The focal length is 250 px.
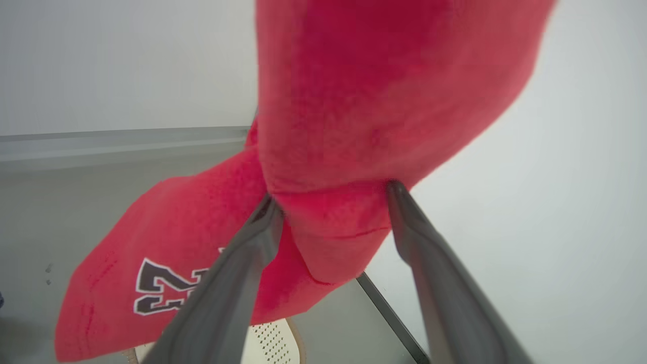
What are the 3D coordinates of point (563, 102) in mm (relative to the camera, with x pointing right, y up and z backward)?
(377, 120, -380)

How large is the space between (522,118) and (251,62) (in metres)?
0.692

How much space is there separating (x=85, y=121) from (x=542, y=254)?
1.020 metres

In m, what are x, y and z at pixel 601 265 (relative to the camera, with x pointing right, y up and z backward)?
(0.419, -0.131, -0.355)

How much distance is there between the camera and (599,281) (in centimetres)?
35.7

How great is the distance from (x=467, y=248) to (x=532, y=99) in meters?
0.297

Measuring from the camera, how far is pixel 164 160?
31.58 inches

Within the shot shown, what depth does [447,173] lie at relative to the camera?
531 mm

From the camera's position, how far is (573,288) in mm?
381

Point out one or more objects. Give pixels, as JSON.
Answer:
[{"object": "numbered red fabric", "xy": [354, 127]}]

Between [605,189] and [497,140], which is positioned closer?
[605,189]

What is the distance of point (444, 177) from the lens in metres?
0.536

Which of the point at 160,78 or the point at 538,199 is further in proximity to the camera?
the point at 160,78

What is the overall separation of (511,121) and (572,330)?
0.362 m

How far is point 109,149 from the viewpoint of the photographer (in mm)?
669

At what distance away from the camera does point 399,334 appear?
643 millimetres

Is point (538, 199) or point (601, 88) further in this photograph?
point (538, 199)

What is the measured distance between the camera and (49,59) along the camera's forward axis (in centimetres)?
47.8
